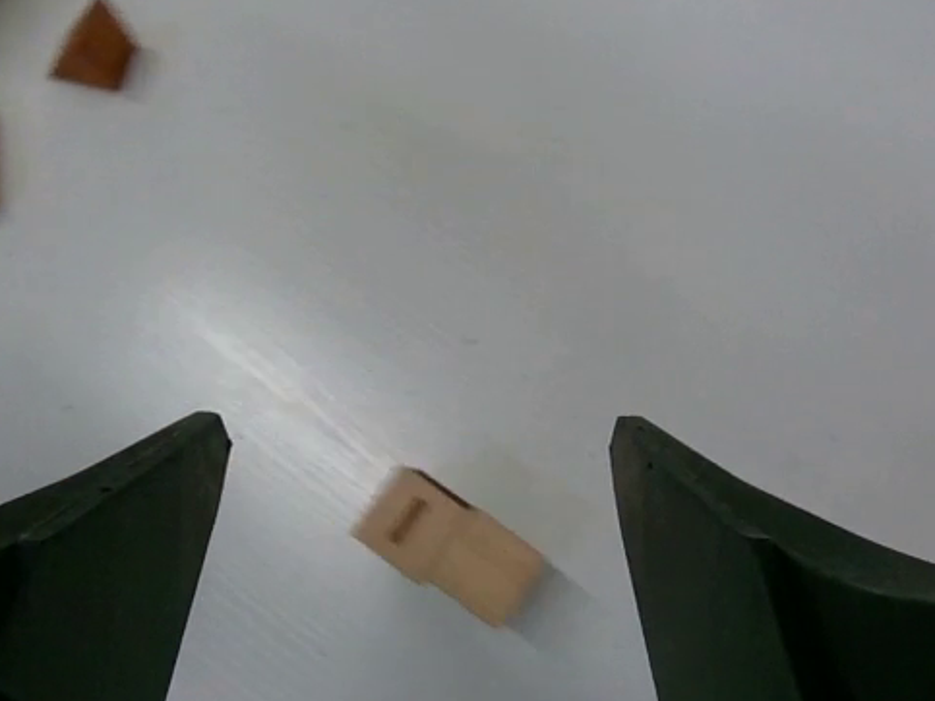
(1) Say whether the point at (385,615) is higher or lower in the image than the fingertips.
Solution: lower
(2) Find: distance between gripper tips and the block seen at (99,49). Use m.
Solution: 0.324
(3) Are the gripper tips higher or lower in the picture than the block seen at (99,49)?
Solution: lower
